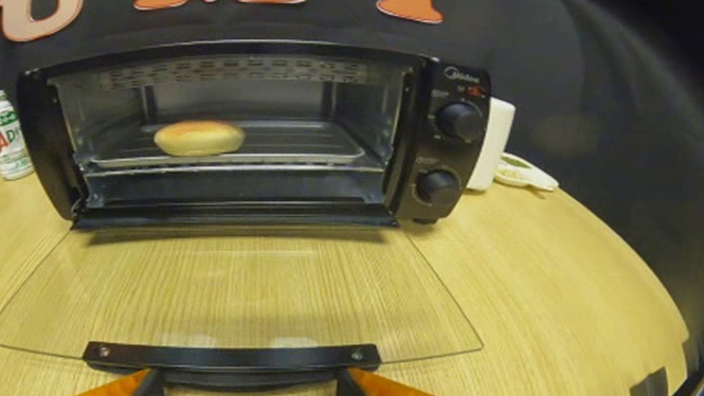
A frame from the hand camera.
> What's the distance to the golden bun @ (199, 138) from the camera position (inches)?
9.9
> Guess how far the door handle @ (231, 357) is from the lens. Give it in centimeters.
13.6
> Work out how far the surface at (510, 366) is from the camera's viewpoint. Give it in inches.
7.3
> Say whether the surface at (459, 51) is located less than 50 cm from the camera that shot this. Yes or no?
no
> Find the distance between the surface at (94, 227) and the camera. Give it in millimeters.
227
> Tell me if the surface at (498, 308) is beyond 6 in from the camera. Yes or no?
yes
